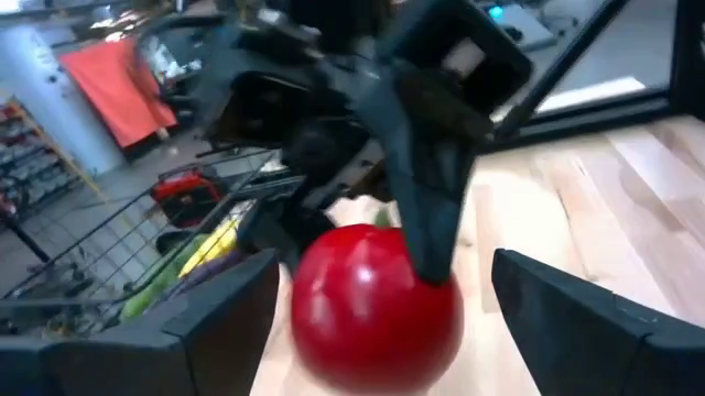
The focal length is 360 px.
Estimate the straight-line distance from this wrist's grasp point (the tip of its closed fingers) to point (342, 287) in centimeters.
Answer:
1.9

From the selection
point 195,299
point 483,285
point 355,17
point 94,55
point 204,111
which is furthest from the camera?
point 94,55

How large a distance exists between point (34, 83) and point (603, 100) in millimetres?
6098

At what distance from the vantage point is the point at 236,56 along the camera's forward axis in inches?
6.03

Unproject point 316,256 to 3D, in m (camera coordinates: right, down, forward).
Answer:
(-0.014, 0.020, 0.131)

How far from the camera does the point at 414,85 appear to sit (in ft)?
0.44

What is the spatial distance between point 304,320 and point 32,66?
6.17m

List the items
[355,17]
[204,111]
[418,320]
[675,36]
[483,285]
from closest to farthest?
[418,320]
[204,111]
[355,17]
[483,285]
[675,36]

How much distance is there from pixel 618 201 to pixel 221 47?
39.8 cm

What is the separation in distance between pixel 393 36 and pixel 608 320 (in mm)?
121

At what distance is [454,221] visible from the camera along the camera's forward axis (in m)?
0.14

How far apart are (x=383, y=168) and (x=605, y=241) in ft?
0.87

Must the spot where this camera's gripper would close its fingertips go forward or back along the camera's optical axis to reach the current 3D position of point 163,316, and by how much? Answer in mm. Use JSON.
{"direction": "back", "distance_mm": 44}

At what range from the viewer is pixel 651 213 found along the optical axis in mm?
340

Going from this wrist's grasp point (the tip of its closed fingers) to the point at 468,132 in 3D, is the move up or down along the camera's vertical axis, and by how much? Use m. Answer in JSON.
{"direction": "up", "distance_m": 0.048}

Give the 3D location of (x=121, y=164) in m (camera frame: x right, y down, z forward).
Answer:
(-3.393, -0.536, 5.136)

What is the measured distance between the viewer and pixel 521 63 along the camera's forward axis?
143 mm

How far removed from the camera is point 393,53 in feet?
0.46

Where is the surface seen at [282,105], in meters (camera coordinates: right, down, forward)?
(-0.035, -0.047, 0.172)

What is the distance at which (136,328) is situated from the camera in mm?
61

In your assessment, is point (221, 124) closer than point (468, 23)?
No

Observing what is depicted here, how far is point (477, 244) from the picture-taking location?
38.5cm

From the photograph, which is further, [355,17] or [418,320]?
[355,17]

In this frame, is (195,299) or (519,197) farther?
(519,197)

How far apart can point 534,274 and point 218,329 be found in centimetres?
7.2

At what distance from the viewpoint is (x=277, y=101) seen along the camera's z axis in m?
0.17

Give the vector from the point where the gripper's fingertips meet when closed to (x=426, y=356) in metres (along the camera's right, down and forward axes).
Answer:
(0.013, 0.031, 0.005)
